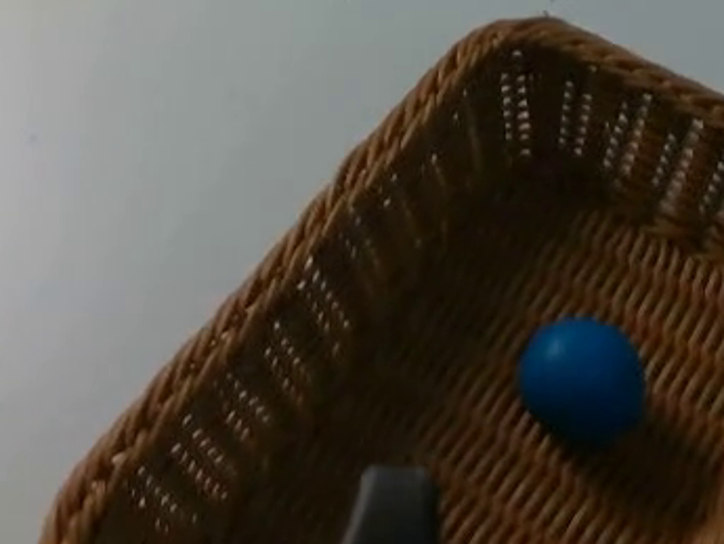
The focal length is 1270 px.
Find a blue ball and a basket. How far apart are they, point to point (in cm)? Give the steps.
Blue ball: pixel (582, 377), depth: about 45.2 cm
Basket: pixel (555, 177), depth: about 55.3 cm
Difference in the image plane: about 7.4 cm
Depth difference = 55.3 - 45.2 = 10.1 cm
Total distance = sqrt(difference in the image plane^2 + depth difference^2) = sqrt(7.4^2 + 10.1^2) = 12.5 cm
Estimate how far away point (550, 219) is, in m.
0.541
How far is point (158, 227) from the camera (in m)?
0.550
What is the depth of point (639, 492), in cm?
46.8
